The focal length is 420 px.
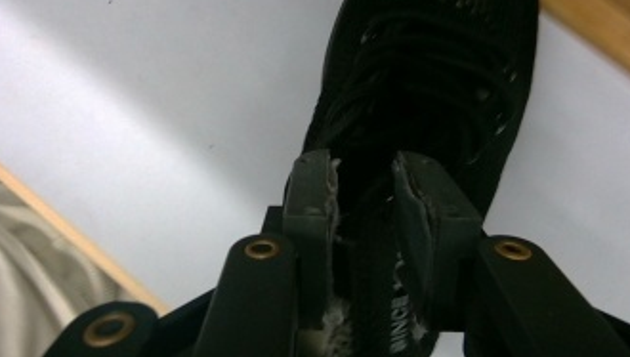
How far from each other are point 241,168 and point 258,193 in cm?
1.6

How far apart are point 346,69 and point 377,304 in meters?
0.09

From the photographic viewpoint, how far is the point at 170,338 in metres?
0.06

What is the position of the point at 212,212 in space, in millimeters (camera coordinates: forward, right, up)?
(227, -55, -18)

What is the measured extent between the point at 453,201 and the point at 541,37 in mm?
185

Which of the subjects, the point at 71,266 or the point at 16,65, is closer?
the point at 16,65

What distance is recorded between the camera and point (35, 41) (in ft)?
0.77

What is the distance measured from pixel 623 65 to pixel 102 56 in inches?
11.24

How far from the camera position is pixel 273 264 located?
6.8 cm

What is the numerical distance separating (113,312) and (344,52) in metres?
0.13

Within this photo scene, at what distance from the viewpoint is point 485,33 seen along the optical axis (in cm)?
15.2

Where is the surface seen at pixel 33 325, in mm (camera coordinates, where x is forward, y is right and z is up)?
(281, -185, -96)

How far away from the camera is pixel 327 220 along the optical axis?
0.08 m

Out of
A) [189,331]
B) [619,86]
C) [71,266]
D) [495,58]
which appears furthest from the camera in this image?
[71,266]

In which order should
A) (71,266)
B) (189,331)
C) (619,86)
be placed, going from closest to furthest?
(189,331) → (619,86) → (71,266)

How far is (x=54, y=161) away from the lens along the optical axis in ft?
0.76

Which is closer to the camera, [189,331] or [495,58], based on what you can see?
[189,331]

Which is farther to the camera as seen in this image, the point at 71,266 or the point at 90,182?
the point at 71,266

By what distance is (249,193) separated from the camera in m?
0.23

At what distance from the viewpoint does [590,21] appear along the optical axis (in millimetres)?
208

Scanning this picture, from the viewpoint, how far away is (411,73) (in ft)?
0.49

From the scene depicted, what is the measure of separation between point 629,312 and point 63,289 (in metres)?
0.35

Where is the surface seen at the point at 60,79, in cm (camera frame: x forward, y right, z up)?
(23.2, -14.2, 5.6)
